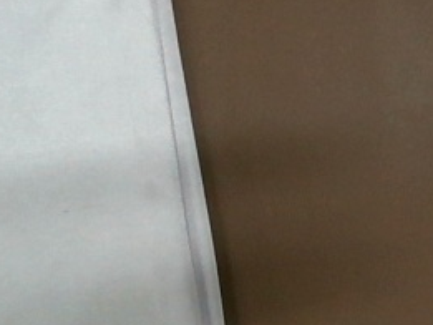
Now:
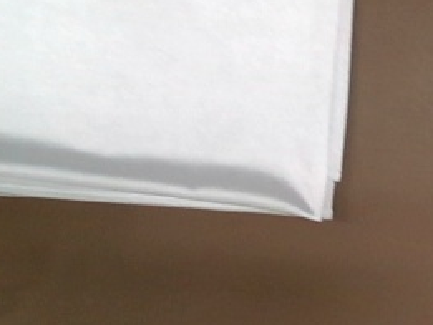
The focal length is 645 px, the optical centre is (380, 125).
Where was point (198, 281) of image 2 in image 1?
out of view
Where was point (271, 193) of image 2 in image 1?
out of view
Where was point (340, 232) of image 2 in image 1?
out of view
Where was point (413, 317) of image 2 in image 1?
out of view
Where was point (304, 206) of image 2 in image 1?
out of view
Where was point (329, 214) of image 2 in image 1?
out of view
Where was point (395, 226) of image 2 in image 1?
out of view
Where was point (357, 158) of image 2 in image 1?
[246, 321]
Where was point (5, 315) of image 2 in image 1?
out of view
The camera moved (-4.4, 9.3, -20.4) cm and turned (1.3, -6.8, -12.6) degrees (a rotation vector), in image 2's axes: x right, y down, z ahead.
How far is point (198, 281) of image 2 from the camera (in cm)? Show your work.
Match in image 1: out of view, so can't triangulate
Estimated depth ≈ 65.0 cm
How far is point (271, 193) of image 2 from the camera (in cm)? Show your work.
Match in image 1: out of view, so can't triangulate
Estimated depth ≈ 63.8 cm
